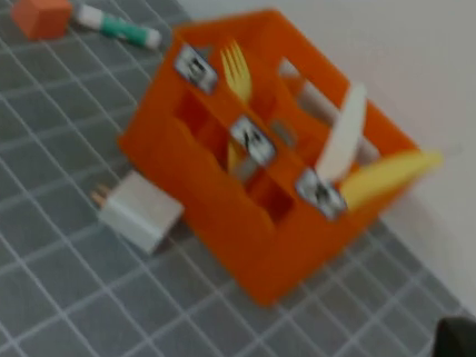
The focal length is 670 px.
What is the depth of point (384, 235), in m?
0.639
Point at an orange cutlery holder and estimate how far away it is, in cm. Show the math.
Position in the image: (269, 237)
Opposite edges: (172, 44), (347, 243)
Apparent span = sqrt((347 - 172)^2 + (243 - 44)^2) = 265 px
True span ≈ 19.5 cm
Distance from the camera = focal length * true span / apparent span = 670 * 19.5 / 265 = 49.3 cm
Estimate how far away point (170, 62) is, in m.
0.490
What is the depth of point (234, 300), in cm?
50.2
